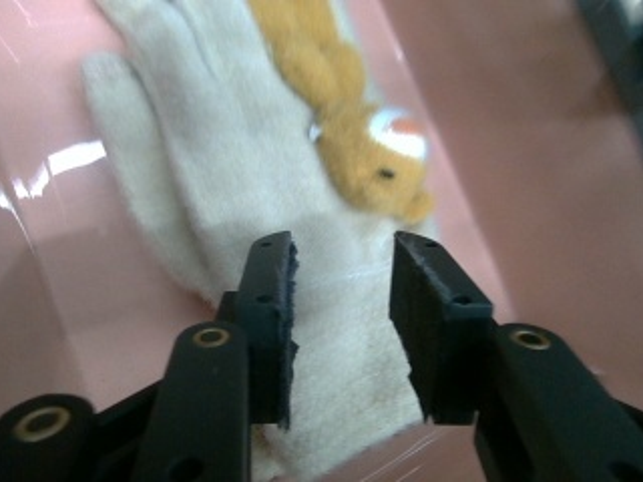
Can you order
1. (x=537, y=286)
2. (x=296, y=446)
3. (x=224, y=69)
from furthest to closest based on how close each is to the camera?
(x=537, y=286) > (x=224, y=69) > (x=296, y=446)

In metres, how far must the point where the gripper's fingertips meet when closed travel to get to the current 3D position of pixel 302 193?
0.03

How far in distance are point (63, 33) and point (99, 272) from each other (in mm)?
92

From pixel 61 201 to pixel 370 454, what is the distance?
0.498ft

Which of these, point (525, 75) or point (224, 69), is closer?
point (224, 69)

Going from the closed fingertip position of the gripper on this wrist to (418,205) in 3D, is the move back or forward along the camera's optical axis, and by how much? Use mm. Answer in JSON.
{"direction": "forward", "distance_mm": 39}

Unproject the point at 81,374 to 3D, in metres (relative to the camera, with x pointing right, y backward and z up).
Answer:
(-0.082, -0.144, -0.045)

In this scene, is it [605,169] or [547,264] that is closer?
[605,169]

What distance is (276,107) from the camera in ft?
0.46

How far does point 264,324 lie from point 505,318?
162 millimetres

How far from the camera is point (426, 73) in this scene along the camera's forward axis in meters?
0.20

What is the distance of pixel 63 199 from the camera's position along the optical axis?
0.15 metres

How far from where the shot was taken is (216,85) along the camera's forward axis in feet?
0.44

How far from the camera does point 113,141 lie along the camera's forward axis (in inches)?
5.29

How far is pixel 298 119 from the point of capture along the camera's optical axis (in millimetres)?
141

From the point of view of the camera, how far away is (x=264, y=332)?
0.07 meters

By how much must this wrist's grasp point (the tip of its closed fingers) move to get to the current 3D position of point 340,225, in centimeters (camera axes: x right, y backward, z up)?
(0.0, -0.8, 1.2)

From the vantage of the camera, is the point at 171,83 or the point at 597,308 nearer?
the point at 171,83

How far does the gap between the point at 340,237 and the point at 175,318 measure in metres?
0.08

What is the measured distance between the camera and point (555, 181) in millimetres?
168

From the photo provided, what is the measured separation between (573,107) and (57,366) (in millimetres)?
197

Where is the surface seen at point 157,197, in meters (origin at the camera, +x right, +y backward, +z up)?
(-0.047, -0.122, 0.012)

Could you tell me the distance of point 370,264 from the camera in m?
0.12

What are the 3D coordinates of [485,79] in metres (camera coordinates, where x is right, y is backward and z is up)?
(0.066, -0.179, 0.066)

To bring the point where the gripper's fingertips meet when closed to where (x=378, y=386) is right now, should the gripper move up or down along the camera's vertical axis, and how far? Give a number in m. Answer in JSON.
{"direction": "down", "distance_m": 0.030}

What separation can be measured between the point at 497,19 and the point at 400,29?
0.175 feet

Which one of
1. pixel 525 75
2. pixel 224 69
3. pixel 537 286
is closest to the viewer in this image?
pixel 224 69
